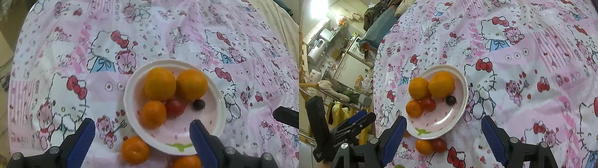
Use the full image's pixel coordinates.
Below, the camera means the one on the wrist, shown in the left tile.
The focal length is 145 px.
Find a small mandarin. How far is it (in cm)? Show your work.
Position in the image: (153, 113)
Opposite edges: (153, 100), (153, 129)
Apparent size = 129 - 100 = 29 px
Real size ≈ 4.6 cm
Depth = focal length * real size / apparent size = 145 * 4.6 / 29 = 23.0 cm
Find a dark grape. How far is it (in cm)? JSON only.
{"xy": [198, 104], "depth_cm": 26.7}
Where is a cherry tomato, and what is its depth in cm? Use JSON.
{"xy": [175, 108], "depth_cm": 24.1}
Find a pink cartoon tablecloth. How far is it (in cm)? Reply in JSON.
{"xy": [103, 30], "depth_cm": 33.9}
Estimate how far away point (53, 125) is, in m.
0.20
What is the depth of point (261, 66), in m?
0.34
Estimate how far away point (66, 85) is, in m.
0.23
